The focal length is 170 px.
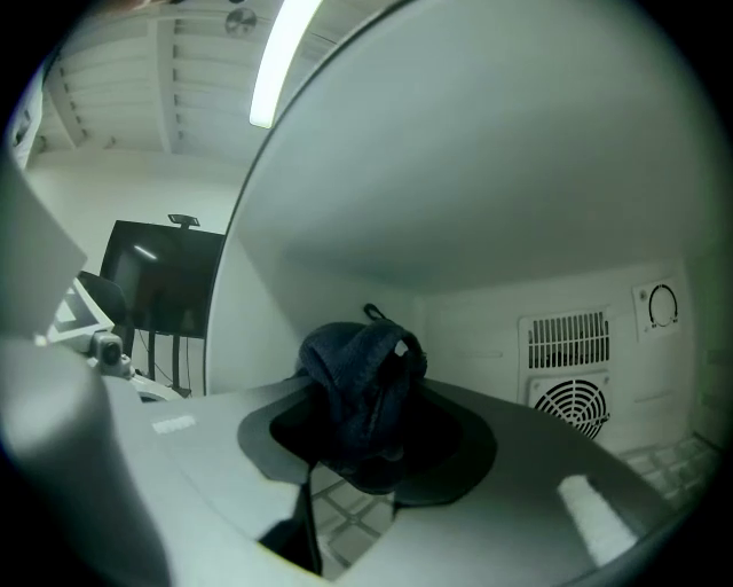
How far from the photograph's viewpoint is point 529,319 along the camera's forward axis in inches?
5.30

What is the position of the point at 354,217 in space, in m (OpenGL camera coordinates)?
(-0.007, 0.031, -0.070)

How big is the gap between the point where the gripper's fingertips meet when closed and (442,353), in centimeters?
12.3

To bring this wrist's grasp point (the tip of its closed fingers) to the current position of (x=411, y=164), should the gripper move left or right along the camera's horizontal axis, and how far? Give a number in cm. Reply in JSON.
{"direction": "right", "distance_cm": 2.0}

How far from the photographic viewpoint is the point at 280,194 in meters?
0.056

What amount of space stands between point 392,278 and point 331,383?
9.7 cm

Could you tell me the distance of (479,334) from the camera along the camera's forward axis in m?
0.165

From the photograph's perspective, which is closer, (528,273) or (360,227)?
(360,227)

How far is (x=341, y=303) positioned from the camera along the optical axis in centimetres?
13.3

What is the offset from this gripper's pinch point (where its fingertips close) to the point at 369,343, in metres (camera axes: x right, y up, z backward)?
(0.006, 0.030, 0.035)

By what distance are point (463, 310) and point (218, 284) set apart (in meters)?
0.216

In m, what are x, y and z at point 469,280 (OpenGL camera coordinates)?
(0.094, 0.009, -0.153)

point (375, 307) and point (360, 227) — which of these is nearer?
point (360, 227)

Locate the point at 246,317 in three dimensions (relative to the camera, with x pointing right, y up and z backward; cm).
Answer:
(-6.9, -1.5, -8.3)

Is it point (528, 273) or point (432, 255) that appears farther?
point (528, 273)

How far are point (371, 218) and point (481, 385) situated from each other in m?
0.193

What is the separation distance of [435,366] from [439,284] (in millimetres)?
98

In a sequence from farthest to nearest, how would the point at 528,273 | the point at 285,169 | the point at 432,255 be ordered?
the point at 528,273, the point at 432,255, the point at 285,169

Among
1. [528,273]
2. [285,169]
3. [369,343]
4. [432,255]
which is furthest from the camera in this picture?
[528,273]

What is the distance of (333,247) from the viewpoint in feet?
0.306

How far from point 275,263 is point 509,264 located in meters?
0.165

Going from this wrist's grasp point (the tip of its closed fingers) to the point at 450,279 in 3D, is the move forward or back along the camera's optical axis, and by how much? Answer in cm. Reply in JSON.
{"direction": "forward", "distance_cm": 4.2}

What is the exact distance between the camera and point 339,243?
9.0 cm

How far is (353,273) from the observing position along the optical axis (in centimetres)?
13.1

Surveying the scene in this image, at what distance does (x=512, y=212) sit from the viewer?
6.0cm

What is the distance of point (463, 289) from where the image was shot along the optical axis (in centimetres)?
17.9
